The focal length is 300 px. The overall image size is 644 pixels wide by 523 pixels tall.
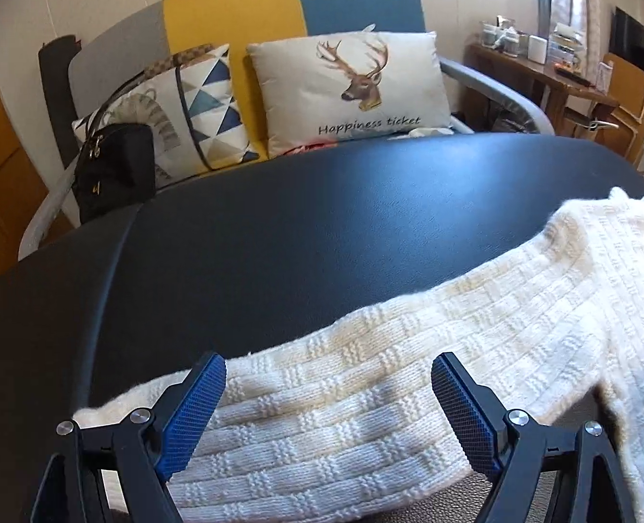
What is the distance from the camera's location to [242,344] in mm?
198

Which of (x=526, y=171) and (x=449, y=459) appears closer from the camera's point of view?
(x=449, y=459)

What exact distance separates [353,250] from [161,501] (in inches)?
8.57

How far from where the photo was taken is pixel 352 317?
0.191 metres

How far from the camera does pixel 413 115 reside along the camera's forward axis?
70.2cm

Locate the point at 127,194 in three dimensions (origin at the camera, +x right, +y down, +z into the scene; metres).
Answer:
(-0.450, -0.160, 0.571)

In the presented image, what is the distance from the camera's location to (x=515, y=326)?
169 millimetres

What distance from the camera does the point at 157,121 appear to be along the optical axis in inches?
23.66

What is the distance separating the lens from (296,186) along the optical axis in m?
0.308

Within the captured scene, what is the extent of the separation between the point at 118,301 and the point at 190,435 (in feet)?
0.751

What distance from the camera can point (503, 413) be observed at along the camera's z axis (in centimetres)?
6.8

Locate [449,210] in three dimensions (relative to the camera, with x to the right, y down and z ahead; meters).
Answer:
(0.119, -0.049, 0.258)

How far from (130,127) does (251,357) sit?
2.209 ft

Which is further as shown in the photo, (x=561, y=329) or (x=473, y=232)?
(x=473, y=232)

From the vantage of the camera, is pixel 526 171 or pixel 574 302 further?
pixel 526 171

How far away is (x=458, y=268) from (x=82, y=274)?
0.403 metres

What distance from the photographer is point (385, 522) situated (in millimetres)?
113
